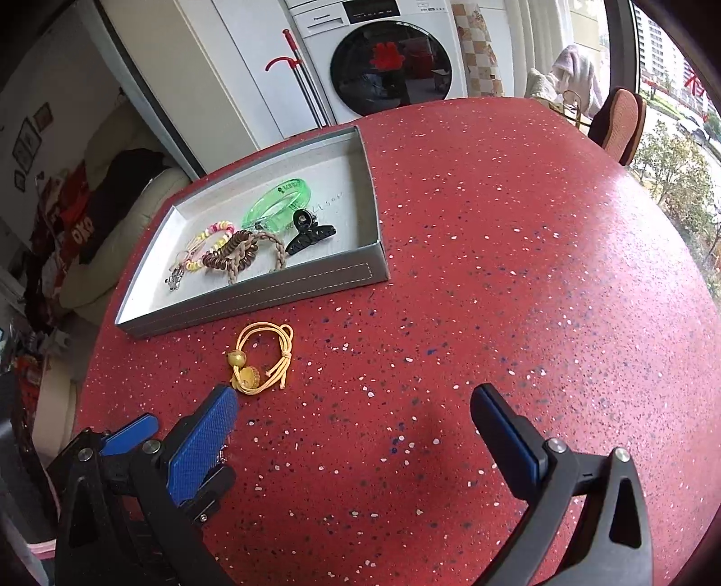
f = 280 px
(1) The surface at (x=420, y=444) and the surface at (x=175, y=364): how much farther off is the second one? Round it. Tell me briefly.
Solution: Estimated 0.08 meters.
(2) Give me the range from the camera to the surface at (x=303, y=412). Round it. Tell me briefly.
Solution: Around 0.16 meters.
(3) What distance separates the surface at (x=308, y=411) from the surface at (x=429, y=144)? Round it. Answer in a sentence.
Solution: It's about 0.30 meters.
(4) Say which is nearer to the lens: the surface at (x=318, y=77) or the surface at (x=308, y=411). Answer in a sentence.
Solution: The surface at (x=308, y=411) sits closer.
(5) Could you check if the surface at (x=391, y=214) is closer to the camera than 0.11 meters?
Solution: Nope
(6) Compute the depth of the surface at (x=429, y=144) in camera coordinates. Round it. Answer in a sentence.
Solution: That's 0.27 meters.
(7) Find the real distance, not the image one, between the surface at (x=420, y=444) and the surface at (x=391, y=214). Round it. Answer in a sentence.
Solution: My estimate is 0.18 meters.
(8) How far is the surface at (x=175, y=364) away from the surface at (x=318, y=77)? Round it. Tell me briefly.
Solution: ~1.15 meters
